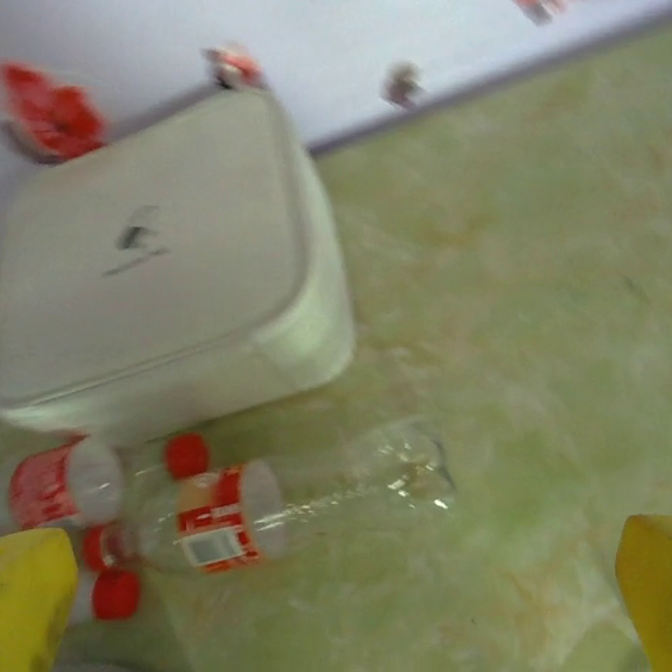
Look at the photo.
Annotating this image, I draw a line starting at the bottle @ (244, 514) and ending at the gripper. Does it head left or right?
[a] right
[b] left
a
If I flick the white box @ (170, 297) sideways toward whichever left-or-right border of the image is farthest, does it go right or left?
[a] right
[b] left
a
